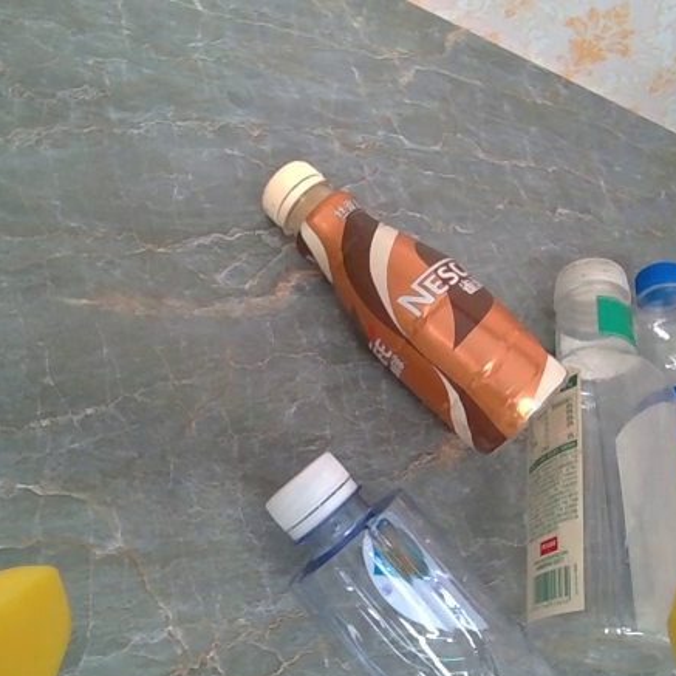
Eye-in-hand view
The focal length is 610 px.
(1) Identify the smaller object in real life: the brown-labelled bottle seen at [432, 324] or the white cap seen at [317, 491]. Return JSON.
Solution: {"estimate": "white cap"}
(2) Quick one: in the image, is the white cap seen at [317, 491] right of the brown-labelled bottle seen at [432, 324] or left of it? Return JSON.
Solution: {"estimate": "left"}
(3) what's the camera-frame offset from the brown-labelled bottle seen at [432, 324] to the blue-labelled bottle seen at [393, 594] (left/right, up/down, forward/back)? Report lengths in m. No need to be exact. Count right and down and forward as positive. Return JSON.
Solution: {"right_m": -0.02, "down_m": 0.10, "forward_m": -0.05}
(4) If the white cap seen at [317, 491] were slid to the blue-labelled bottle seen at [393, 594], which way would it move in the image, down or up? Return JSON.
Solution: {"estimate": "down"}
